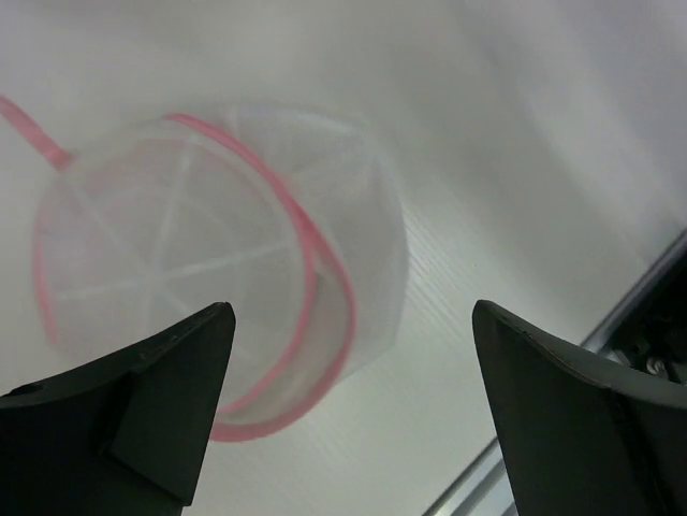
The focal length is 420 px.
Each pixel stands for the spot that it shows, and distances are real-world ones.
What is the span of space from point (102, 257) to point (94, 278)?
0.01m

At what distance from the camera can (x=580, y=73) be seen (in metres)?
0.33

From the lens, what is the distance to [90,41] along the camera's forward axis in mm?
252

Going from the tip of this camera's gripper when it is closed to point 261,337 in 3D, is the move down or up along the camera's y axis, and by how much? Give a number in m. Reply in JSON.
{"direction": "down", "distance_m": 0.031}

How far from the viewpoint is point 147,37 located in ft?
0.85

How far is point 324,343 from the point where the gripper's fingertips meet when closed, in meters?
0.13

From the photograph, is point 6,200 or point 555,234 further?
point 555,234

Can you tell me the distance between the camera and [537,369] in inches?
3.82

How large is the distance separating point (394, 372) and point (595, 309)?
0.569 feet

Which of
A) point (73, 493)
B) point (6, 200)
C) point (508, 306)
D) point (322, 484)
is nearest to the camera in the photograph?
point (73, 493)

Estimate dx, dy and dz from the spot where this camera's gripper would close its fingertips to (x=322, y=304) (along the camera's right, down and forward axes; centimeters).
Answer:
(-1.8, 1.1, 12.8)

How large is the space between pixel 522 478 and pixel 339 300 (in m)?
0.18

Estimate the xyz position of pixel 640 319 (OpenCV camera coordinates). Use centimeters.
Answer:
(22.9, 4.8, 32.6)

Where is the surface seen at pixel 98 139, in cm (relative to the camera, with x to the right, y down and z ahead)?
(-15.1, -7.2, 25.0)

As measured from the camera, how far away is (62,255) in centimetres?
24.3

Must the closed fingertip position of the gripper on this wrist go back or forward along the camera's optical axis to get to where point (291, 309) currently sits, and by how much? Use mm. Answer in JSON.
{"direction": "forward", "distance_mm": 123}

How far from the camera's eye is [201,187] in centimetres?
26.3

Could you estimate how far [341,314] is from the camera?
280 mm

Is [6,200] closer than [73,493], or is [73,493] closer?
[73,493]

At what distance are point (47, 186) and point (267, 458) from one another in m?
0.21

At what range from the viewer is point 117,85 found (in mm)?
254

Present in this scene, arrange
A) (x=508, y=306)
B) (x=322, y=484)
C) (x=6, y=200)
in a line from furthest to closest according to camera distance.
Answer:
(x=508, y=306)
(x=322, y=484)
(x=6, y=200)

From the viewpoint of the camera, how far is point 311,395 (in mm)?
274

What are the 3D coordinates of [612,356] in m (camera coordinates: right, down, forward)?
(0.206, 0.076, 0.325)

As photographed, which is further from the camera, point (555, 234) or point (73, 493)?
point (555, 234)

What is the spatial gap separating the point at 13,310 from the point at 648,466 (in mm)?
294

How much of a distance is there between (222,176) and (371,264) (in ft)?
0.37
